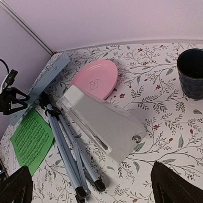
Operator question: is the mug seen at column 197, row 89 to the gripper's left in this view?
no

After going 4.9 inches forward, am I still short of the mug seen at column 197, row 89?
yes

